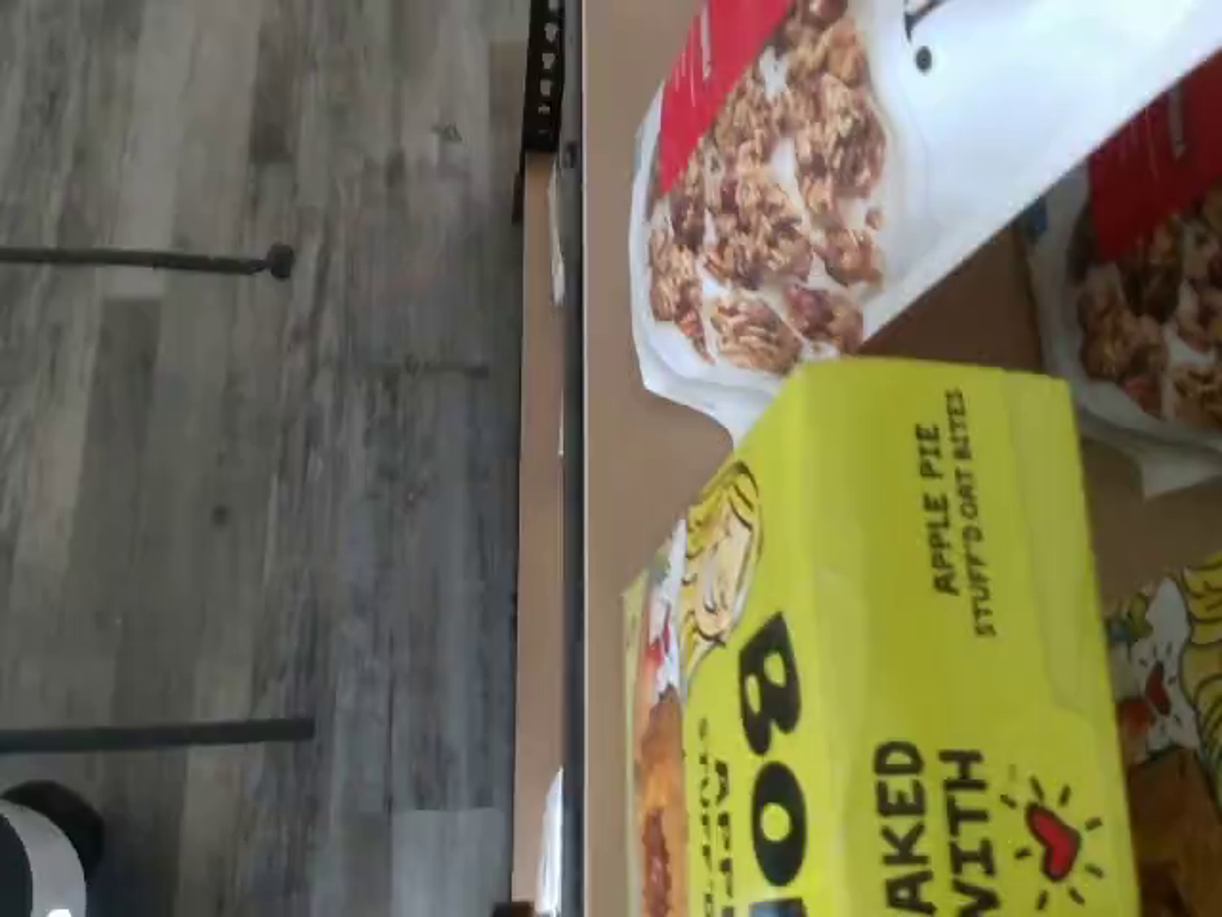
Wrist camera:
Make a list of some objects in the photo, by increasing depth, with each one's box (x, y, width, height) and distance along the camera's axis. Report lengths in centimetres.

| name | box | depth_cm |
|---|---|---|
| yellow snack box | [624, 359, 514, 558] | 17.0 |
| white granola bag | [630, 0, 592, 437] | 25.6 |
| white granola bag | [1023, 55, 199, 396] | 32.7 |

